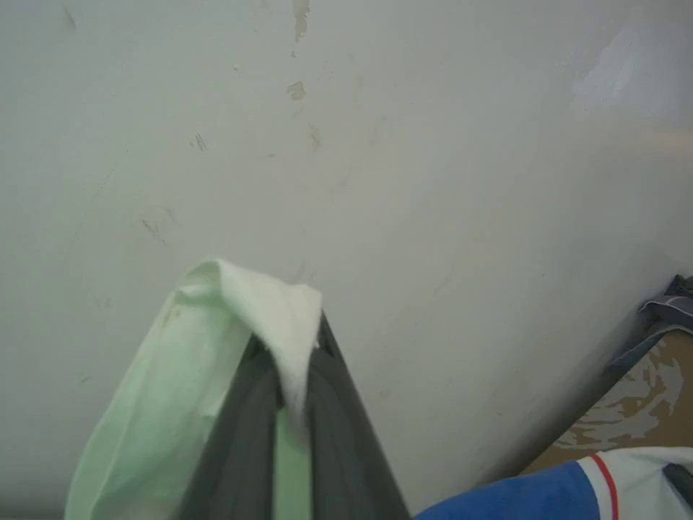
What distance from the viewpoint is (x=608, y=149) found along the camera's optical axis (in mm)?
559

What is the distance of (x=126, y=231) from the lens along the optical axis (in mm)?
314

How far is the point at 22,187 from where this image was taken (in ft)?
0.86

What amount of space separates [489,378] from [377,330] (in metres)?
0.27

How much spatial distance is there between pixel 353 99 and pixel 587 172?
403 mm

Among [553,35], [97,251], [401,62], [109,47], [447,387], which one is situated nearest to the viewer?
[109,47]

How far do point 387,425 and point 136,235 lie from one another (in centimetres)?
48.1

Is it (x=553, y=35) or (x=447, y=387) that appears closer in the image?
(x=553, y=35)

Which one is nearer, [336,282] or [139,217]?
[139,217]

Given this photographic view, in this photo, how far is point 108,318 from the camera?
341 millimetres

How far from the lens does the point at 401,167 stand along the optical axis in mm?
407

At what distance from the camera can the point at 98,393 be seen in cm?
37.2

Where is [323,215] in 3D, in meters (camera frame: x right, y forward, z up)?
(-0.025, 0.392, 0.049)

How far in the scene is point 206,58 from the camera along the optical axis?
284mm

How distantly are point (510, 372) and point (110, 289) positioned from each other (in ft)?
2.08

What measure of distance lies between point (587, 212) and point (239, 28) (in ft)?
1.86

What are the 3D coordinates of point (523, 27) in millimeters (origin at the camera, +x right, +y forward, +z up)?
(197, 405, 260)

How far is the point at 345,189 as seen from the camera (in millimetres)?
389

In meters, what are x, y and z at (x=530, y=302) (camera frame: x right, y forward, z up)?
(0.287, 0.595, -0.066)

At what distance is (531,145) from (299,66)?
321 millimetres

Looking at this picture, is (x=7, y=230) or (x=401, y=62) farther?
(x=401, y=62)

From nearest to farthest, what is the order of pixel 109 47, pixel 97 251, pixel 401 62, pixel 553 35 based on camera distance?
pixel 109 47
pixel 97 251
pixel 401 62
pixel 553 35

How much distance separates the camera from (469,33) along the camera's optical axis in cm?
38.0
